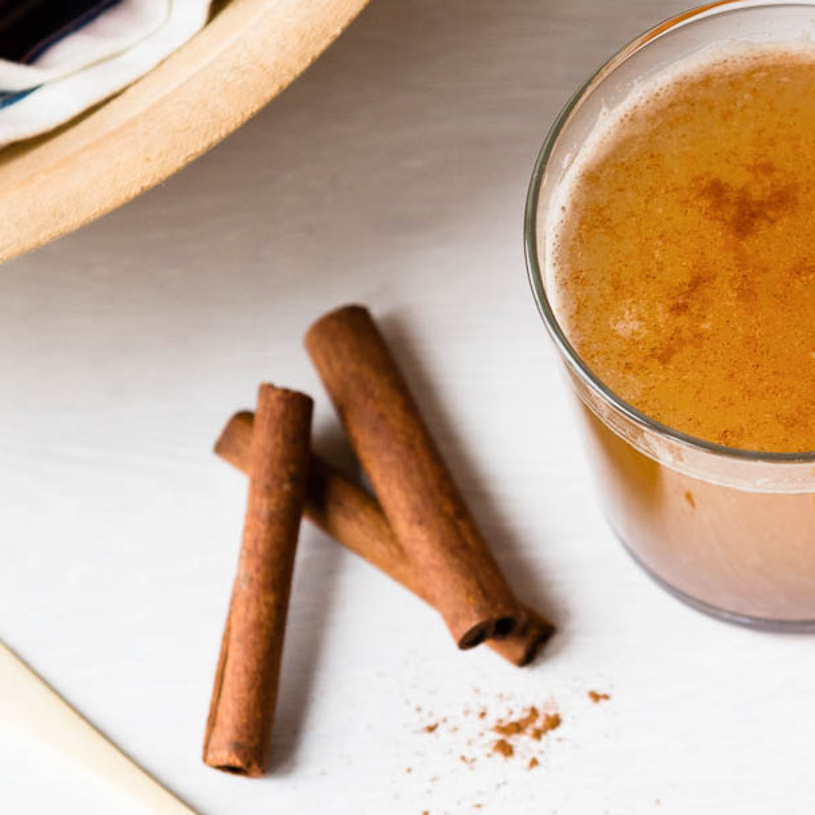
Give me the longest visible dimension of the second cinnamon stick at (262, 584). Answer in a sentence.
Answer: At full length, the second cinnamon stick at (262, 584) measures close to 0.065 metres.
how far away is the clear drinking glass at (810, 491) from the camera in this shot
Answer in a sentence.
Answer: The camera depth at the clear drinking glass at (810, 491) is 0.510 metres.
